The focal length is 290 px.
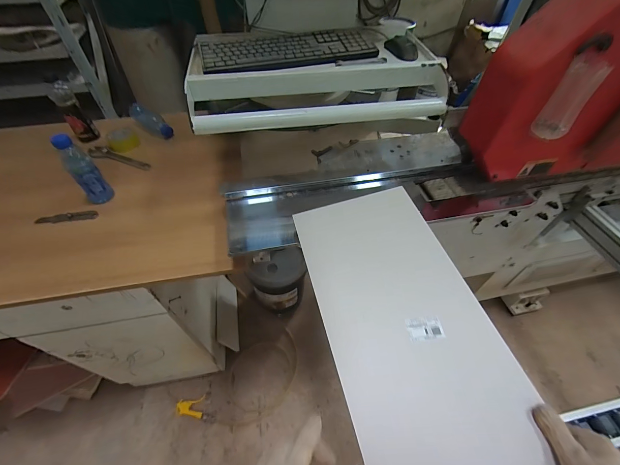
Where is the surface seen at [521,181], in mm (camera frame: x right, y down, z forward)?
(601, -144, 818)

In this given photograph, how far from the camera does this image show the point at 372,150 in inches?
34.27

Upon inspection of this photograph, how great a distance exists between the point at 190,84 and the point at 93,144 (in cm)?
60.4

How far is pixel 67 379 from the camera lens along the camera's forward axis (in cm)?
136.5

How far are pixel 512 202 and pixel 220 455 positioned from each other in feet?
4.858

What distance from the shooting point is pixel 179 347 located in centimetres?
105.4

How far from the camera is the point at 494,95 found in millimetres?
652

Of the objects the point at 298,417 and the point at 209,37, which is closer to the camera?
the point at 209,37

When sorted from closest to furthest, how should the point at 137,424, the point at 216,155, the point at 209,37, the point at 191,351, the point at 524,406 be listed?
the point at 524,406 → the point at 209,37 → the point at 216,155 → the point at 191,351 → the point at 137,424

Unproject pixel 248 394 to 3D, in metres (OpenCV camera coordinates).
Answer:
(-0.289, 0.764, 1.359)

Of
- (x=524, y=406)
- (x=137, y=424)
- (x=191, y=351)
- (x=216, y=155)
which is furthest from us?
(x=137, y=424)

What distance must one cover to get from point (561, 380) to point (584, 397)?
94 mm

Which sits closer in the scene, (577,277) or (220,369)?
(220,369)

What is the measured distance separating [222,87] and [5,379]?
4.297ft

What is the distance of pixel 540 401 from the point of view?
1.350 ft

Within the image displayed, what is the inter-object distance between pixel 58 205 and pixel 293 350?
156.4cm

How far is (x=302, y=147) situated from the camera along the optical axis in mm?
2315

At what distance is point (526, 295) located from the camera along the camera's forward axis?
1566 mm

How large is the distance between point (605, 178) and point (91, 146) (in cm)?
165.3

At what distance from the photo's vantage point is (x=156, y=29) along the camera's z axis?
1.889 meters

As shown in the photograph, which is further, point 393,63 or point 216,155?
point 216,155

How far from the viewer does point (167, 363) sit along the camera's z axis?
1117 mm

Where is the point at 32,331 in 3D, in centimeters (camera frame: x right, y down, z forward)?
(-75.9, 27.2, 78.7)
